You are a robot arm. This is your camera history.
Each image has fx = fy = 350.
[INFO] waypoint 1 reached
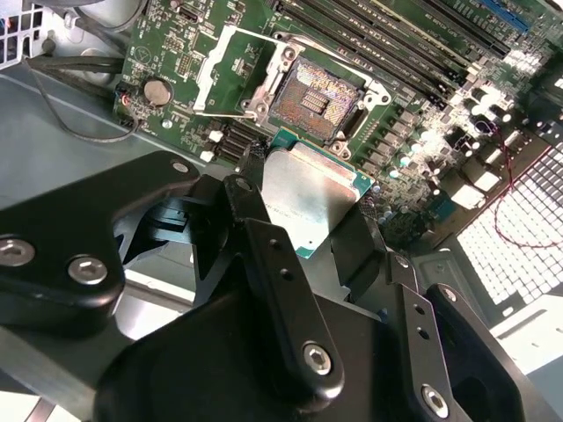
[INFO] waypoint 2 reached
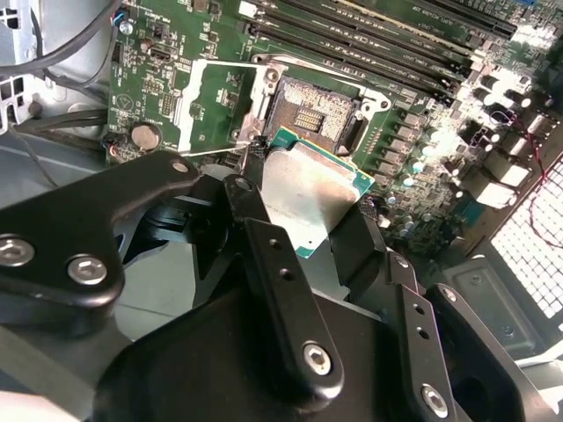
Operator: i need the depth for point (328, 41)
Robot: 22.4 centimeters
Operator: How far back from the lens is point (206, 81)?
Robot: 24.3 centimeters
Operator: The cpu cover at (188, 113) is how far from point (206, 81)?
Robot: 2.8 centimeters
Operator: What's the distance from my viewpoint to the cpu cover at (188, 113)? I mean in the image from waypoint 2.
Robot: 25.6 centimeters
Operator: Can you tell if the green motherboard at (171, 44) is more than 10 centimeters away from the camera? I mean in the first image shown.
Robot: Yes
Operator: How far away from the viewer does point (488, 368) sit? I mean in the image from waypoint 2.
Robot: 8.9 centimeters
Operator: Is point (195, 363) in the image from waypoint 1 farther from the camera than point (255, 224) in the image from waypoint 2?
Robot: No
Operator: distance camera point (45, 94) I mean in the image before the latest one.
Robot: 25.4 centimeters
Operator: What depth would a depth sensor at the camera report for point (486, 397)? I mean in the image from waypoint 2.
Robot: 8.6 centimeters
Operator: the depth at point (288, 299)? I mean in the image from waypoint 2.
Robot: 7.3 centimeters
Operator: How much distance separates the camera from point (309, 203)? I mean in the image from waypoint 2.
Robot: 14.5 centimeters
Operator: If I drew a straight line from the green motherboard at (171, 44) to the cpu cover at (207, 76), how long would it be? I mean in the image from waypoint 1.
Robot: 3.3 centimeters
